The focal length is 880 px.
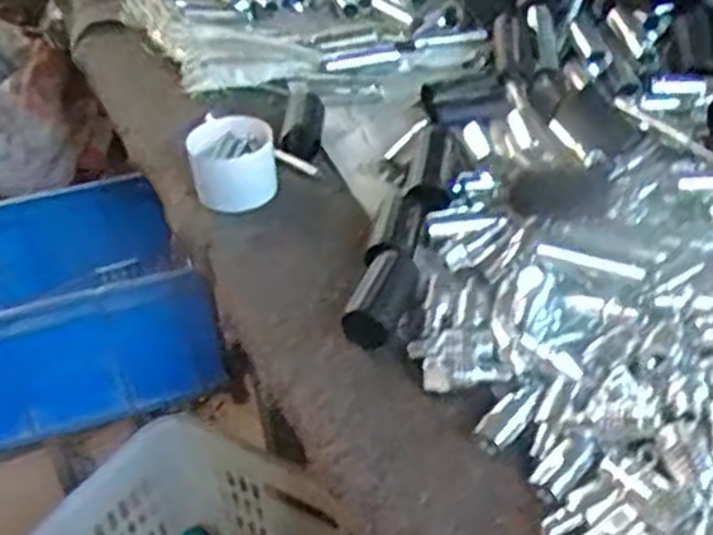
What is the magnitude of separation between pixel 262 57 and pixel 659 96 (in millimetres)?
361

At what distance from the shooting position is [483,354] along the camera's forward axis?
0.53 metres

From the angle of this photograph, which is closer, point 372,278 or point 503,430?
point 503,430

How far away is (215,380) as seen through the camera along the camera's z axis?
2.823ft

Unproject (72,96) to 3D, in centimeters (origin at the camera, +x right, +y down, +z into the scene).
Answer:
(-51.9, -31.2, 163.8)

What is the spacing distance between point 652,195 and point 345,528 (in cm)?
43.6

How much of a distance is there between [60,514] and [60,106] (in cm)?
103.4

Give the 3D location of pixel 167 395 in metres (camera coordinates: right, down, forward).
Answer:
(-0.187, 0.127, 0.872)

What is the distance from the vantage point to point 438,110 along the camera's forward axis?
0.75 metres

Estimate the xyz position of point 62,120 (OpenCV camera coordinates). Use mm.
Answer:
(-548, -273, 1670)

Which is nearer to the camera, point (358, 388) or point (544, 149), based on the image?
point (358, 388)

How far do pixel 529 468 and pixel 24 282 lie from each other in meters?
0.70

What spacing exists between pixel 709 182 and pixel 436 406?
0.870ft

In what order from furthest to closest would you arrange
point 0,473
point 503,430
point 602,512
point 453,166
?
point 0,473 → point 453,166 → point 503,430 → point 602,512

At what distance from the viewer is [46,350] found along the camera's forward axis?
80.7 cm

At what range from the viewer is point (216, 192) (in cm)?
68.7

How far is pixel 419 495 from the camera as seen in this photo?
1.561 feet

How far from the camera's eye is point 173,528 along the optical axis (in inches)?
38.19

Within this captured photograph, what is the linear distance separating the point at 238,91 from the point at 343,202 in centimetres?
19.9

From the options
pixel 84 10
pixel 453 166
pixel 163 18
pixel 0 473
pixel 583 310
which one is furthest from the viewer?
pixel 0 473

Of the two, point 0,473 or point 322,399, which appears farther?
point 0,473

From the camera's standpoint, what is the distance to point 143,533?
0.94m

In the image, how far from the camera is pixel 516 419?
496mm
